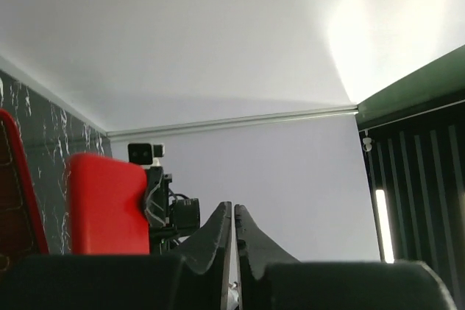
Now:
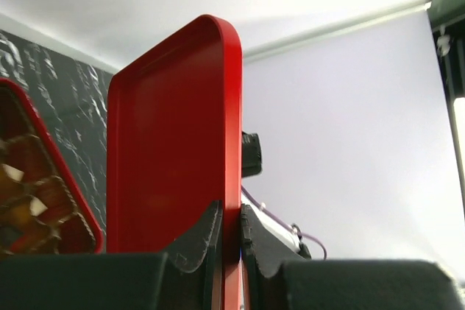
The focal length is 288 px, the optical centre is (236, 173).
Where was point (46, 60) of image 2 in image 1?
[26, 97]
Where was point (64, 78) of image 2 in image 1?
[37, 116]
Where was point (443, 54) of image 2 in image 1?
[367, 151]
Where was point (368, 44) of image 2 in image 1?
[310, 133]
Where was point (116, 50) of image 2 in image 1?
[90, 100]
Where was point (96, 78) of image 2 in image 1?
[65, 121]
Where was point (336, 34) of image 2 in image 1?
[285, 121]
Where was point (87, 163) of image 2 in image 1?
[41, 200]
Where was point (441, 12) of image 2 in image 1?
[365, 118]
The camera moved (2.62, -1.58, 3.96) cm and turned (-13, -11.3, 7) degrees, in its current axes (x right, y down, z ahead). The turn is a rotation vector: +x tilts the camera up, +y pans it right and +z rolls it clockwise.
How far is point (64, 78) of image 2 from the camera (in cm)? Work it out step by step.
Match in image 1: (37, 116)
Lens distortion: small
Corrected for the turn = (37, 116) rotated by (13, 11.3, -7) degrees = (94, 75)
Disparity in x = 94 - 64 = 30 px
Pixels from centre = 94 - 236 = -142 px
Depth = (focal length * move right - pixels from centre * move ahead) / disparity = (288 * 2.62 - (-142) * 3.96) / 30 = (754.56 - (-562.32)) / 30 = 1316.88 / 30 = 43.9 cm
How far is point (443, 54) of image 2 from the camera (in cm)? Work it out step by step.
Match in image 1: (367, 151)
Lens distortion: small
Corrected for the turn = (367, 151) rotated by (13, 11.3, -7) degrees = (445, 53)
Disparity in x = 445 - 443 = 2 px, too small to triangulate
Depth ~ 236.5 cm
